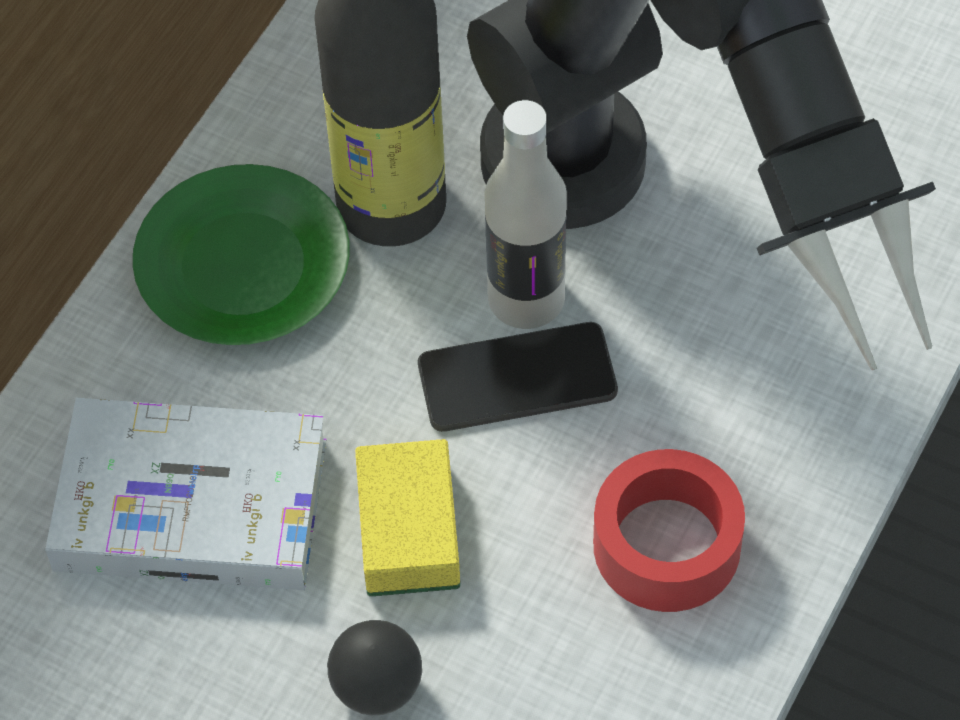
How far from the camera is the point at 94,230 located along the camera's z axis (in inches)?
101.67

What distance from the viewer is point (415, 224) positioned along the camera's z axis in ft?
6.697

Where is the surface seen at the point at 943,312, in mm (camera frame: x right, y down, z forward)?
(357, -37, 2016)

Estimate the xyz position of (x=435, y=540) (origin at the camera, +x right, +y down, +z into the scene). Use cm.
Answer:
(-3.2, 12.9, 187.8)

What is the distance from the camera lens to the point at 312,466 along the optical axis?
1917 mm

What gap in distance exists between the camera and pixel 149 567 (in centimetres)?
189.4

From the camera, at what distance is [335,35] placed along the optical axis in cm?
186.0

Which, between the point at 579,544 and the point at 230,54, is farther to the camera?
the point at 230,54

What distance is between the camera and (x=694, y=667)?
186.5 cm

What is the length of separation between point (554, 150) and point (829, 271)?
0.340 m

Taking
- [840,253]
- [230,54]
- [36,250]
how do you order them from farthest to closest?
[230,54], [36,250], [840,253]

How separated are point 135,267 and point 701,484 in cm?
47.6

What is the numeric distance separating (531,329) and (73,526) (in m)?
0.383

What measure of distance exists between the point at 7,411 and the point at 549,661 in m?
0.460

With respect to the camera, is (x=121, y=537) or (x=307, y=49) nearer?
(x=121, y=537)

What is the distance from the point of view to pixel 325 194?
206.2 cm

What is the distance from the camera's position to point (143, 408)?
1.945 meters
